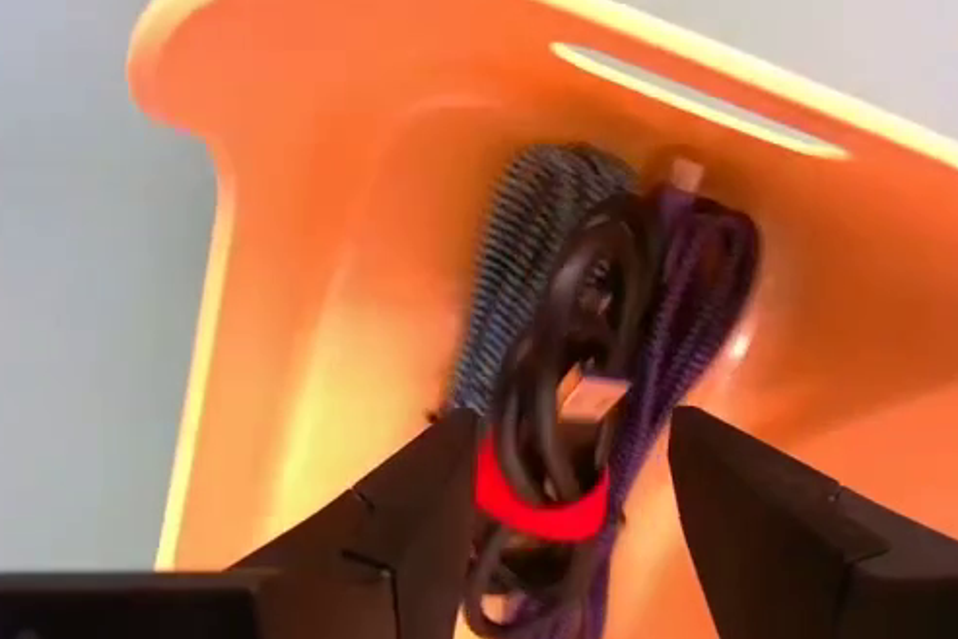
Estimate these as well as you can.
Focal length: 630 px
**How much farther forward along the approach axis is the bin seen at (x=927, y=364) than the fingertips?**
0.019 m

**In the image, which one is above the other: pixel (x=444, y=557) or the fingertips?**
The fingertips

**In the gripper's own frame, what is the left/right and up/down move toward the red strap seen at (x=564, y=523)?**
0.003 m to the left / 0.032 m down

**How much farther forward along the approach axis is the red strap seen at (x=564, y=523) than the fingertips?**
0.019 m

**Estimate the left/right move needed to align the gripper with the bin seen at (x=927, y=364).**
0.069 m to the right

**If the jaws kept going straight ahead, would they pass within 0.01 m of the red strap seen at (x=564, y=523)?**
No

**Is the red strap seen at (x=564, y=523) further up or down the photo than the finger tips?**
Down

